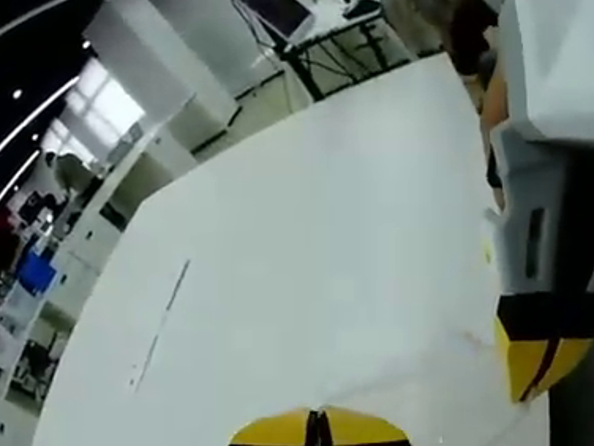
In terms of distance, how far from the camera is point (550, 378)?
0.120 m

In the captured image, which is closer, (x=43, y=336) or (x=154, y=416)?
(x=154, y=416)

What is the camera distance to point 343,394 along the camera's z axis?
28.6 centimetres

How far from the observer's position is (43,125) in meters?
4.971

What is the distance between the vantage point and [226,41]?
4401mm

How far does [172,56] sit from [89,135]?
243.8cm

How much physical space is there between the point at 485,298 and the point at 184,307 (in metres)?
0.481

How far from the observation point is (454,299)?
0.936ft

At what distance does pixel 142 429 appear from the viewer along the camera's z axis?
404 mm

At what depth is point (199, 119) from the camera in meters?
4.339

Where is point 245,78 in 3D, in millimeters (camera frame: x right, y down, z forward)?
(-799, -2244, 4804)

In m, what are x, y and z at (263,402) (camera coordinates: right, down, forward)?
(-0.039, 0.196, 0.330)

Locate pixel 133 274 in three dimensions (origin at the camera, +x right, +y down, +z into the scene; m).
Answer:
(-0.447, 0.131, 0.827)

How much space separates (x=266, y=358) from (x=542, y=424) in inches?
11.95

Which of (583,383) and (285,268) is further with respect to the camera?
(285,268)

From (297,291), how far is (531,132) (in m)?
0.366

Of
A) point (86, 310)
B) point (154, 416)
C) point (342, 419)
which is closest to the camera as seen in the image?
point (342, 419)

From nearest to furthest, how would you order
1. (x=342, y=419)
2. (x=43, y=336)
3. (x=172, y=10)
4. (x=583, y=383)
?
1. (x=342, y=419)
2. (x=583, y=383)
3. (x=43, y=336)
4. (x=172, y=10)

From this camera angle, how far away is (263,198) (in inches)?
25.49

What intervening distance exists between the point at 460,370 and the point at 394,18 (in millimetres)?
1902

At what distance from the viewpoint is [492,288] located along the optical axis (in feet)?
0.878

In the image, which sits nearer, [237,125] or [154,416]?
[154,416]

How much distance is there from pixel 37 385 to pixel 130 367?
11.775ft
